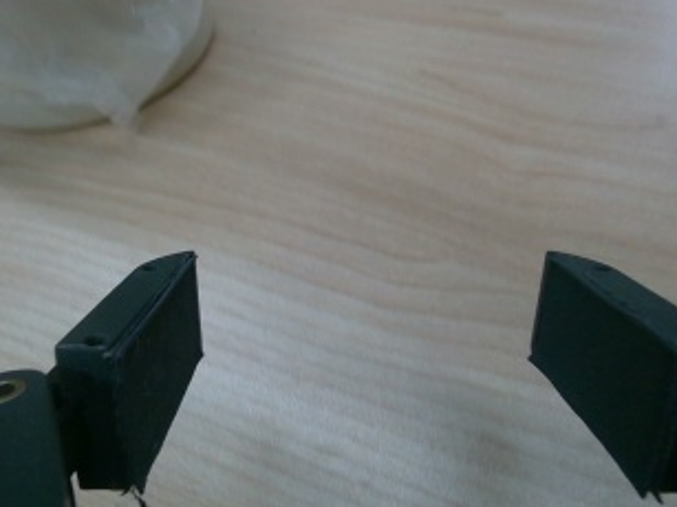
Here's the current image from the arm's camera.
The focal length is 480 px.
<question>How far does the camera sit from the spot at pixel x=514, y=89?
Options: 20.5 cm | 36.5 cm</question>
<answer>20.5 cm</answer>
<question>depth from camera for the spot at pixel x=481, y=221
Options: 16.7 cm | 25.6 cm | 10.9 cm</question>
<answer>16.7 cm</answer>
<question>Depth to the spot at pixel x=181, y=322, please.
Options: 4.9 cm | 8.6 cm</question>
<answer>8.6 cm</answer>
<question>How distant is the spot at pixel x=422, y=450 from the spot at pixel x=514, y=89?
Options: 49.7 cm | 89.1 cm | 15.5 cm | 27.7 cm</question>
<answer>15.5 cm</answer>
